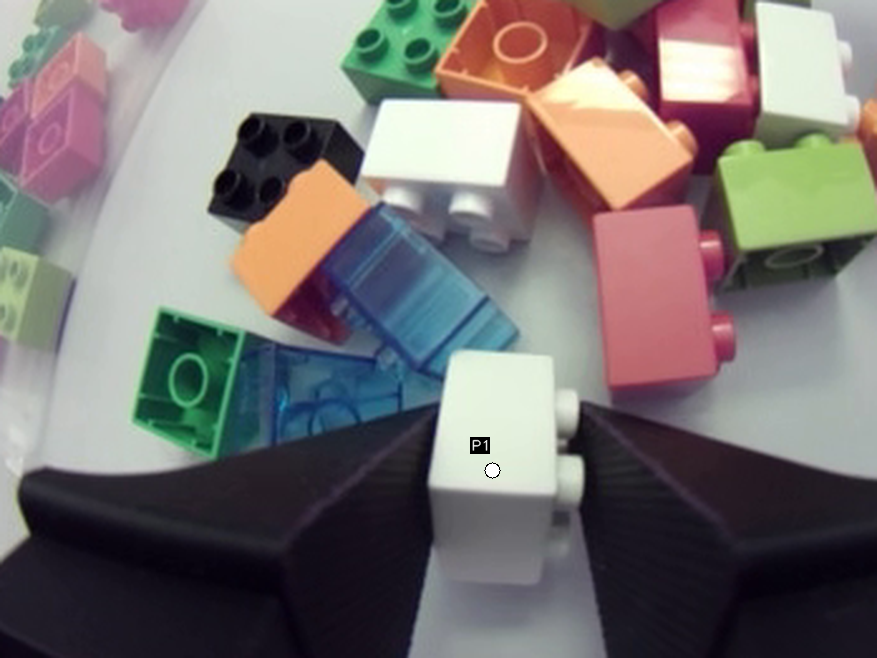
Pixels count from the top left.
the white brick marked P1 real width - 0.020 m
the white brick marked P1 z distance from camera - 0.087 m
